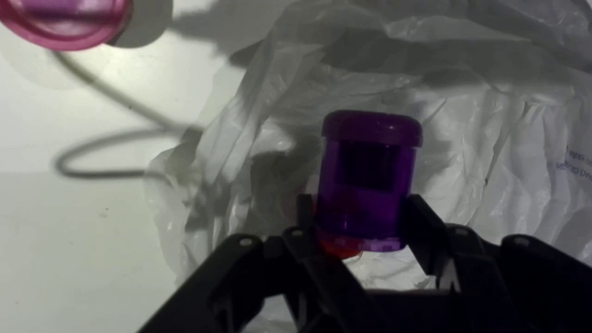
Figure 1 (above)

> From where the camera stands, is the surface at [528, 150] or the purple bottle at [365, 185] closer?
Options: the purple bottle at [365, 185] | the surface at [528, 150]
the purple bottle at [365, 185]
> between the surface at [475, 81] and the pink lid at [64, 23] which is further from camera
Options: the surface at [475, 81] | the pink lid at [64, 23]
the surface at [475, 81]
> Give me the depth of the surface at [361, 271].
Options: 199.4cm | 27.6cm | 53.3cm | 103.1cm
27.6cm
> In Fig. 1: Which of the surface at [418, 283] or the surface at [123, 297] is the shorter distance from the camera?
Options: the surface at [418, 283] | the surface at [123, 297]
the surface at [123, 297]
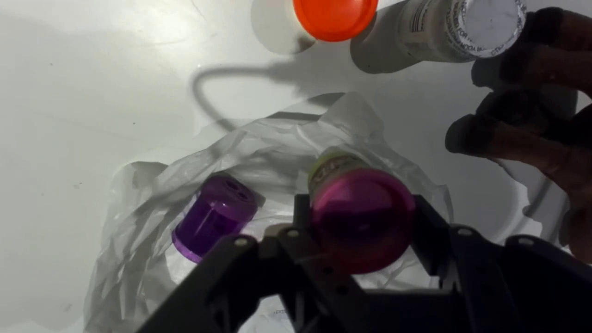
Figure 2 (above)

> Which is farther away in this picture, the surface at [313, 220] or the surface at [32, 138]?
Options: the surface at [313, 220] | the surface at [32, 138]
the surface at [32, 138]
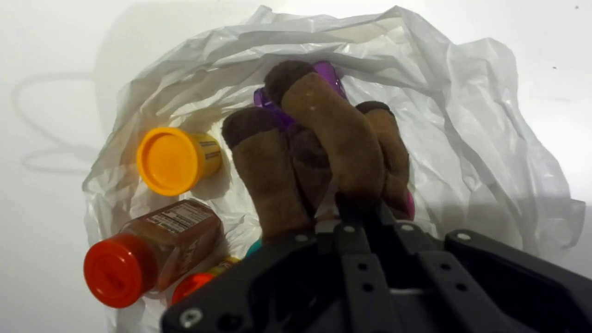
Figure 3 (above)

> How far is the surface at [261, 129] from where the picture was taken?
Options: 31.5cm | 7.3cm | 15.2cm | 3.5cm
15.2cm
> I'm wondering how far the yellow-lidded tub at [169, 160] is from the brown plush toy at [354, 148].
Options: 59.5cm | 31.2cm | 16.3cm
16.3cm
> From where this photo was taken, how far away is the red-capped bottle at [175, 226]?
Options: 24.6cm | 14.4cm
24.6cm
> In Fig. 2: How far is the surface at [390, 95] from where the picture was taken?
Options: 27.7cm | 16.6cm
27.7cm
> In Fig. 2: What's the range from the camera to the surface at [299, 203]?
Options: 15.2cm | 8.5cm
15.2cm
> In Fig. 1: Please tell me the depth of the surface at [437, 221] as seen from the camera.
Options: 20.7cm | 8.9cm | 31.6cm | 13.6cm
13.6cm
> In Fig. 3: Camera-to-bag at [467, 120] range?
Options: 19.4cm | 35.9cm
19.4cm
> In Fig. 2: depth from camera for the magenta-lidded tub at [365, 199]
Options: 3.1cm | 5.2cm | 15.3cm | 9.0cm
15.3cm
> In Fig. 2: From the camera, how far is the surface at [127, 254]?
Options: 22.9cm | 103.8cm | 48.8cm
22.9cm
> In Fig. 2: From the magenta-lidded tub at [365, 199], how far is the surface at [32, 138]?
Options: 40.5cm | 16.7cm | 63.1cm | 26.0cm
26.0cm
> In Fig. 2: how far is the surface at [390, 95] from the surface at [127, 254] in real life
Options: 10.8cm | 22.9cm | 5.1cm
22.9cm
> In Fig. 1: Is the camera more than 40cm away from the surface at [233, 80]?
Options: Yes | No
No
